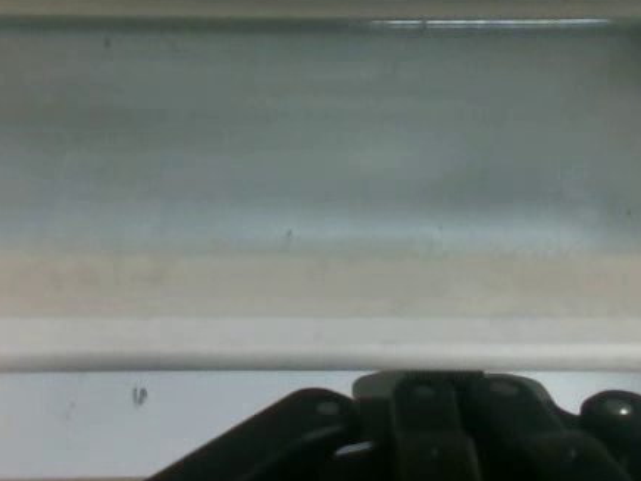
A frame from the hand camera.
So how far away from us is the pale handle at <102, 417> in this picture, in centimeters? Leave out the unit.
31.7
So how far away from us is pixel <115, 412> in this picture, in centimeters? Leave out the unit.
31.8
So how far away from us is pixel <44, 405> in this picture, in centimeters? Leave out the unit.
31.8
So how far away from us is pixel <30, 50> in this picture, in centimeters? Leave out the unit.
38.6
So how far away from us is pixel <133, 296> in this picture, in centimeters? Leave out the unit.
33.8
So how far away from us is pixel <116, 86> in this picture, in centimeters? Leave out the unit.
38.0
